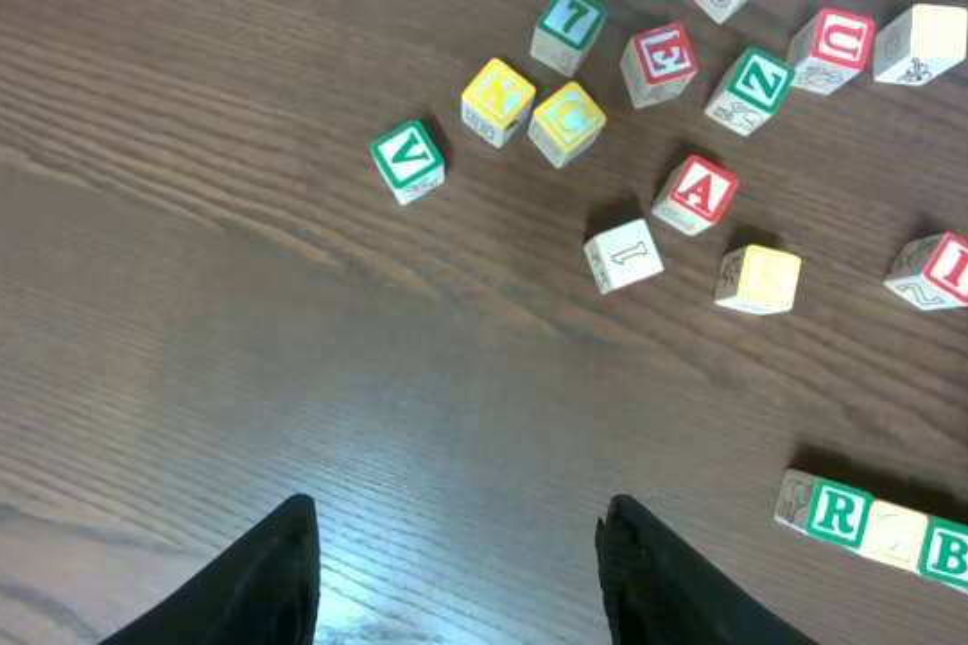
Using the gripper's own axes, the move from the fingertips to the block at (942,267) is 25.9 cm to the right, 3.6 cm down and 21.8 cm forward.
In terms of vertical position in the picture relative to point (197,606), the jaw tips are further up.
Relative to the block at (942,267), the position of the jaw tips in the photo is lower.
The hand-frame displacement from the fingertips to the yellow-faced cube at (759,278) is 16.1 cm to the right, 4.1 cm down and 21.5 cm forward.
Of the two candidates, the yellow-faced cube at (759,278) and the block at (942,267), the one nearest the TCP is the yellow-faced cube.
